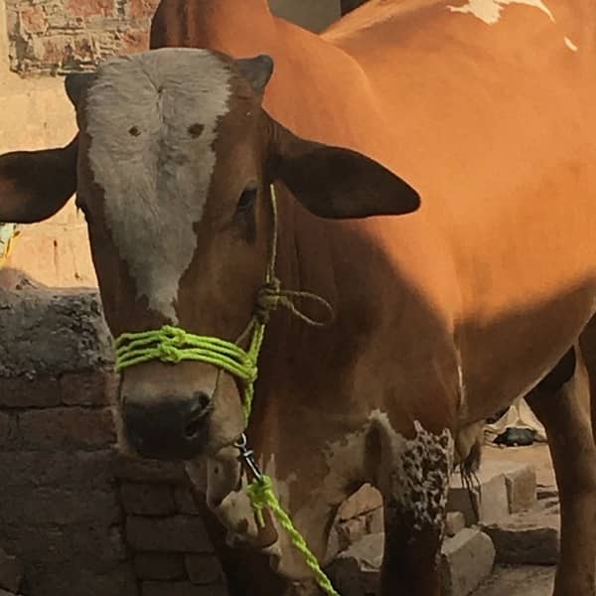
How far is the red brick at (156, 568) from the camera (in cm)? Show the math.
Edges: (134, 565), (185, 565)
Real size ~ 13.1 cm
Apparent size = 185 - 134 = 51 px
Focal length ~ 1670 px
Depth = focal length * real size / apparent size = 1670 * 13.1 / 51 = 429.0 cm
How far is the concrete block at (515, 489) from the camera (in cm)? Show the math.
Edges: (483, 469), (535, 469)
Real size ~ 15.6 cm
Apparent size = 535 - 483 = 52 px
Depth = focal length * real size / apparent size = 1670 * 15.6 / 52 = 501.0 cm
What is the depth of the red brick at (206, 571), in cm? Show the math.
Edges: (186, 569), (221, 569)
Real size ~ 8.8 cm
Apparent size = 221 - 186 = 35 px
Depth = focal length * real size / apparent size = 1670 * 8.8 / 35 = 419.9 cm
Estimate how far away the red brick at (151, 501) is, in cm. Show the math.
Edges: (120, 500), (175, 500)
Real size ~ 14.0 cm
Apparent size = 175 - 120 = 55 px
Depth = focal length * real size / apparent size = 1670 * 14.0 / 55 = 425.1 cm
